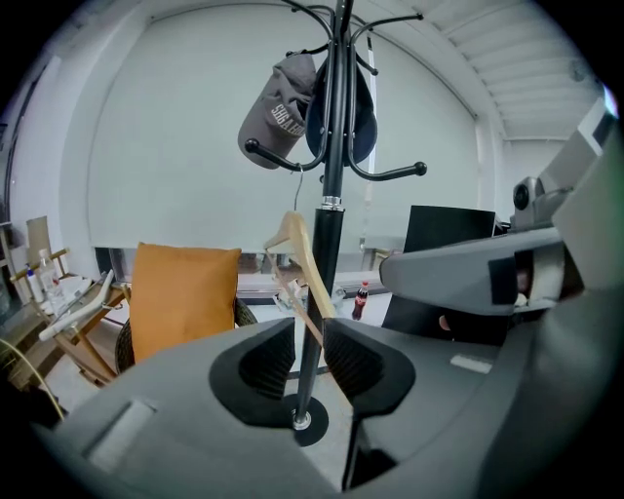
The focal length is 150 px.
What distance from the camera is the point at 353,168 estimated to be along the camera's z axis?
0.216 m

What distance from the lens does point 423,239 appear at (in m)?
0.533

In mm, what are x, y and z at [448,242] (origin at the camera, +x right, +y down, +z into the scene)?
(504, -22, 427)

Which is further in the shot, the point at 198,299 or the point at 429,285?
the point at 198,299

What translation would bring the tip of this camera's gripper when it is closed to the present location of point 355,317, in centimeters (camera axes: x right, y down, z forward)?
(24.2, 34.9, 68.0)

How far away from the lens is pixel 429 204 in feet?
2.884

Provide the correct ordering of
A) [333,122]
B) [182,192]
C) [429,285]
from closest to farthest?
[429,285] → [333,122] → [182,192]

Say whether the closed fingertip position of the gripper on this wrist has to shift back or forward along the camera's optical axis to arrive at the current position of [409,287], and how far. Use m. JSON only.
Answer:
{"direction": "back", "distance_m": 0.038}

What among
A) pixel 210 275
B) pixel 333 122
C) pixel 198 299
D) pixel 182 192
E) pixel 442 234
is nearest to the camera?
pixel 333 122

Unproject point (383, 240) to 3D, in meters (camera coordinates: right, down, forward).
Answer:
(0.433, -0.048, 0.842)

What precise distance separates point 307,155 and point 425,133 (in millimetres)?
949

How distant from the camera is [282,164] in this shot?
19.5 cm

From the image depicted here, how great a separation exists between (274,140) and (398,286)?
0.319 metres

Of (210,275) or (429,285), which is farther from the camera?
(210,275)

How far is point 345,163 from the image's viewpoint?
0.777 feet

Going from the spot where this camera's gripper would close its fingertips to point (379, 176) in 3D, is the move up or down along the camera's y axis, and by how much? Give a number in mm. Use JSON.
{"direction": "up", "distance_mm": 163}

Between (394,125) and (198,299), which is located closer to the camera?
(198,299)

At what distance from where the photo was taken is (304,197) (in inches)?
26.15

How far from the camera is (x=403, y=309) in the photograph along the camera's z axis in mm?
615

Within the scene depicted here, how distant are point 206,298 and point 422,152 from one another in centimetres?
141.9

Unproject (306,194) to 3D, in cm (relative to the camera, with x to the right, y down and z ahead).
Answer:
(-2.6, -25.1, 66.3)

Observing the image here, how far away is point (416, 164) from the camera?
0.576ft

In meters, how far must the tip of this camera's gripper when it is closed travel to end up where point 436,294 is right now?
0.080

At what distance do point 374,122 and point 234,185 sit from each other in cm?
58.1

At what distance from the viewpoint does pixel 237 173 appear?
0.565 m

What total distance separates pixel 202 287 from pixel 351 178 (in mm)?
787

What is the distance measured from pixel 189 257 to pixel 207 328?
0.231 m
